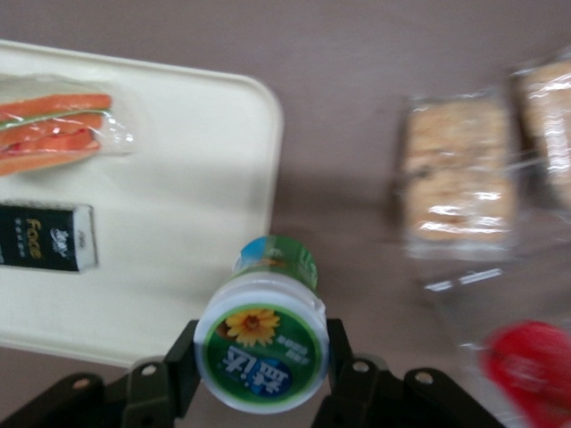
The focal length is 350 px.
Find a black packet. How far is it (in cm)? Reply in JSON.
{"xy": [44, 237], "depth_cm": 27.0}
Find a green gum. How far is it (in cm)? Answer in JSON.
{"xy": [260, 349], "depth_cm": 13.0}
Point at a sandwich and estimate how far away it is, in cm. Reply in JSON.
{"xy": [53, 133], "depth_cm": 23.9}
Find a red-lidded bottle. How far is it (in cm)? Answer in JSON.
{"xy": [524, 366], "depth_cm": 17.6}
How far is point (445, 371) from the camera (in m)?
0.31
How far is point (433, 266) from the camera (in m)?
0.29
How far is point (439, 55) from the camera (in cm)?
24.7
